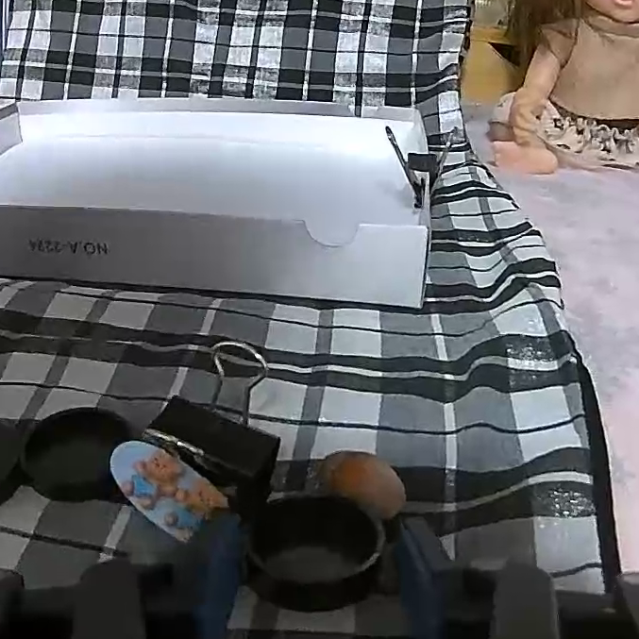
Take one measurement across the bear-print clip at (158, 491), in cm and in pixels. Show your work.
Real size ≈ 1.8 cm
Edge pixels: (140, 515), (182, 461)
Size in pixels = √((182 - 140)² + (515 - 461)²) = 68 px
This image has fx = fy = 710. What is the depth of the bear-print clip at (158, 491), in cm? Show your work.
Depth = focal length · real size / size in pixels = 710 · 1.8 / 68 = 18.8 cm
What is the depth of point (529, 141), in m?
0.456
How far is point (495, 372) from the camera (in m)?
0.231
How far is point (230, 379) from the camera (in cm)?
23.1
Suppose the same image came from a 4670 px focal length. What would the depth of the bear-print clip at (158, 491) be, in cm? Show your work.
Depth = focal length · real size / size in pixels = 4670 · 1.8 / 68 = 123.6 cm
